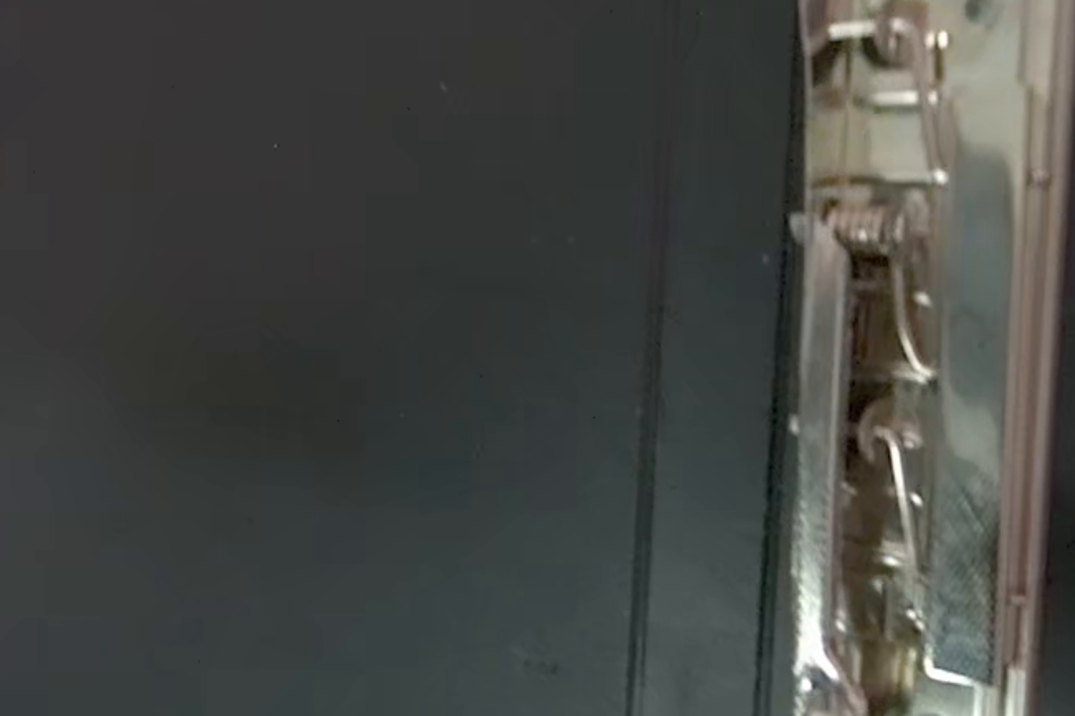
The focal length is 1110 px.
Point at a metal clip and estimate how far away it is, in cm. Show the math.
Position in the image: (933, 128)
Edges: (796, 369), (1050, 377)
Apparent size = √((1050 - 796)² + (377 - 369)²) = 254 px
Real size ≈ 3.2 cm
Depth = focal length · real size / apparent size = 1110 · 3.2 / 254 = 14.0 cm
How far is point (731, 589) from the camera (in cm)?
15.9
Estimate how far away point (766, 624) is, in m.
0.156
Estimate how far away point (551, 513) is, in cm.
17.4
